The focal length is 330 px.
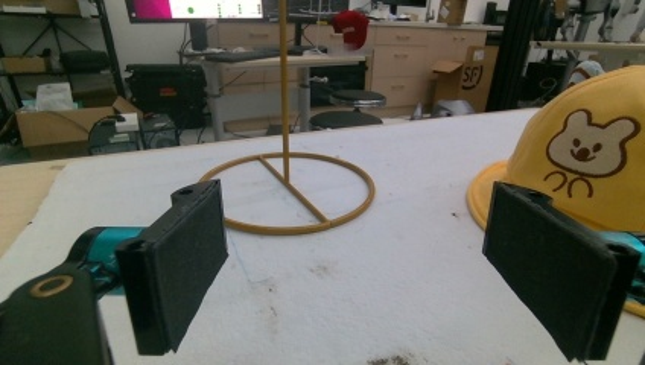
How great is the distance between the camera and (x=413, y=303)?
0.569 feet

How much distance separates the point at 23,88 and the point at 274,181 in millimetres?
2999

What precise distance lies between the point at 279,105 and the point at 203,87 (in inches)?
31.50

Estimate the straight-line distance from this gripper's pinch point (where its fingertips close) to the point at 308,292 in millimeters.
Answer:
87

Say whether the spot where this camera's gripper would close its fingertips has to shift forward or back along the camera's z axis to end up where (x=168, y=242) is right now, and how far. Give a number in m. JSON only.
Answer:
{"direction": "back", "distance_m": 0.047}

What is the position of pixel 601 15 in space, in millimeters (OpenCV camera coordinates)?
(1892, -1115, 2211)

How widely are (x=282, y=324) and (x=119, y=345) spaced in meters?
0.071

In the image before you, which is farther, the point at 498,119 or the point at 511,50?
the point at 511,50

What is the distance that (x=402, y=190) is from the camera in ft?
0.973

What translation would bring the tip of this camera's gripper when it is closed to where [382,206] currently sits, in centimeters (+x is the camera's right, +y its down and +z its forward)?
(3.9, 1.4, 15.7)

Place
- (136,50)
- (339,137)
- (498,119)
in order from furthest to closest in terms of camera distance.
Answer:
(136,50), (498,119), (339,137)

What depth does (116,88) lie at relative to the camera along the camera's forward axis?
7.947 ft

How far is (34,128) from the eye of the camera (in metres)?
1.895

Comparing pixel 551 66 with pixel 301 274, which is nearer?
pixel 301 274

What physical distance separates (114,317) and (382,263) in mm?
146

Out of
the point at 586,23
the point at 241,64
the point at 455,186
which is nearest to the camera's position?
the point at 455,186

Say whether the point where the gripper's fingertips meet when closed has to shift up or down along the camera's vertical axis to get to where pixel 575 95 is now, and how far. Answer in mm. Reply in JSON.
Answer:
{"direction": "up", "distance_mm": 63}

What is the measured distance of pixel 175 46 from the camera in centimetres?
268.4

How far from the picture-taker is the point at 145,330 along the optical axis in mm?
64

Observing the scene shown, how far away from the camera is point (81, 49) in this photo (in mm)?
2509

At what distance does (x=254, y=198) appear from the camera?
276 mm

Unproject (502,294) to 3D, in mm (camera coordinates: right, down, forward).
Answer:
(100, 63, 181)

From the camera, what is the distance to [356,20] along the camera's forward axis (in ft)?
5.483

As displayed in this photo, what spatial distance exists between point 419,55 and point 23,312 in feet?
11.057

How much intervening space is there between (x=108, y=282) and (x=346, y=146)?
350 mm

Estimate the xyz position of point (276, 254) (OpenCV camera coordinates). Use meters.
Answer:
(-0.028, 0.046, 0.208)

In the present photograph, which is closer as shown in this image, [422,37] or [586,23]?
[586,23]
